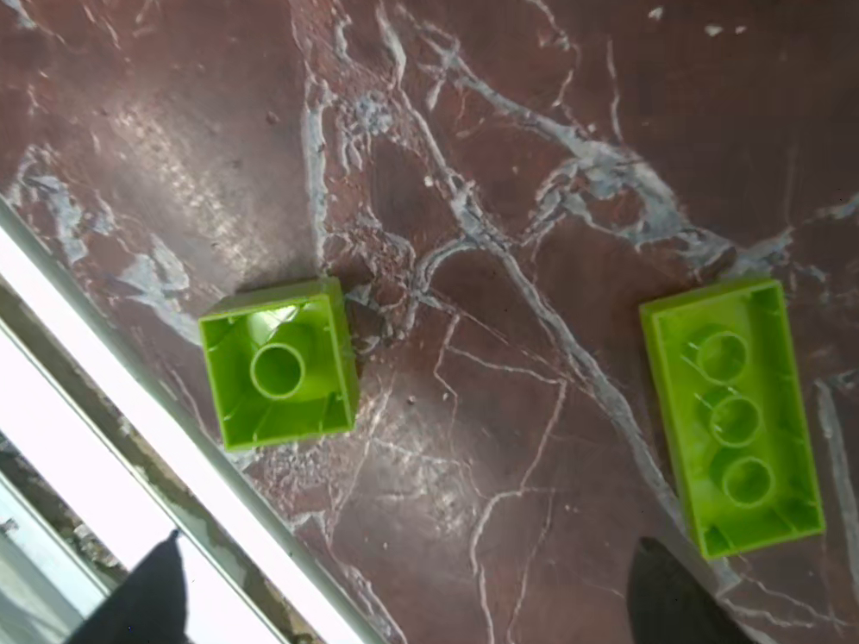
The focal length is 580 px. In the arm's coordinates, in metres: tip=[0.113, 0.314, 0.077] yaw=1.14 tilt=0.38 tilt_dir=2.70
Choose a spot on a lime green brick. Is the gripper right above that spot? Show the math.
Lime green brick: at (719, 334)
Going straight down, the gripper lands at: (407, 408)
Error right in the image ≈ 0.078 m
Error up in the image ≈ 0.025 m
Image right, in the arm's axes = (cos(yaw), sin(yaw)) = (cos(1.14), sin(1.14)) = (0.418, 0.909)
Image up, in the arm's axes = (-sin(yaw), cos(yaw)) = (-0.909, 0.418)
Move = error right · image right + error up · image up = 0.078 · (0.418, 0.909) + 0.025 · (-0.909, 0.418) = (0.010, 0.081) m
Goal = tip + move = (0.113, 0.314) + (0.010, 0.081) = (0.123, 0.395) m
Length of the move = √(0.010² + 0.081²) = 0.082 m
Lined up (within 0.02 m)? 0.082 ≥ 0.02, so no
